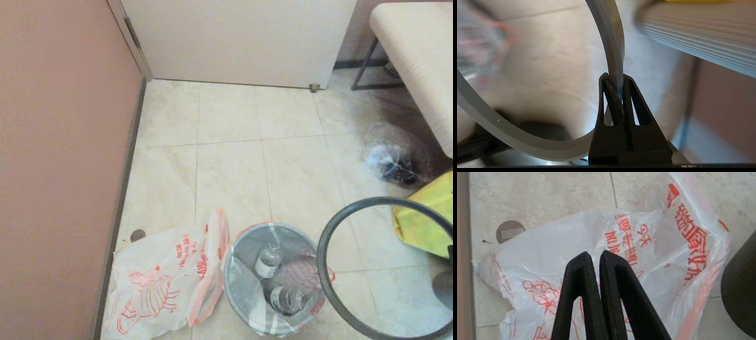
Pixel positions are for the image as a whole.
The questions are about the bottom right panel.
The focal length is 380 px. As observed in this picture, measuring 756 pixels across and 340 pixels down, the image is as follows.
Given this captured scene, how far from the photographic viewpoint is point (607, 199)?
31.94 inches

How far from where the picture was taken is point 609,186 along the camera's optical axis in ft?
2.706

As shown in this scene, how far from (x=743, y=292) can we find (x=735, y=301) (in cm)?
4.3

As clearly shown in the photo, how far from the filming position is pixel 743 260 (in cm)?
63.9

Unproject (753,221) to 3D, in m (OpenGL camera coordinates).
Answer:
(0.296, 0.068, -0.819)

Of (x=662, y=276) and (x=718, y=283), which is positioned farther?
(x=718, y=283)

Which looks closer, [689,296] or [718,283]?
[689,296]

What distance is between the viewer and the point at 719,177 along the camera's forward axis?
85.4 centimetres

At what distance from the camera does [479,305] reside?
2.226ft

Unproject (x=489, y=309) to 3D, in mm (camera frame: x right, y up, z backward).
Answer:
(-218, -100, -678)

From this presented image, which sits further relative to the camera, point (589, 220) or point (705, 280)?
point (589, 220)

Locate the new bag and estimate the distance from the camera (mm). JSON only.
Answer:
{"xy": [658, 247], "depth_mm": 645}

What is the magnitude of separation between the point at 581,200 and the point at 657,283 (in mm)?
307

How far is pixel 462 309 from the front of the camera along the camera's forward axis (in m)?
0.611

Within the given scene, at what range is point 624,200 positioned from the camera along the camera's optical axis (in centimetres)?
81.5

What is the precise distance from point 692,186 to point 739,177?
0.240 metres

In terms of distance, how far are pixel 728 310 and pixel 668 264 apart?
22.6 cm

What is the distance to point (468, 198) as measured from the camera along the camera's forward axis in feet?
2.483
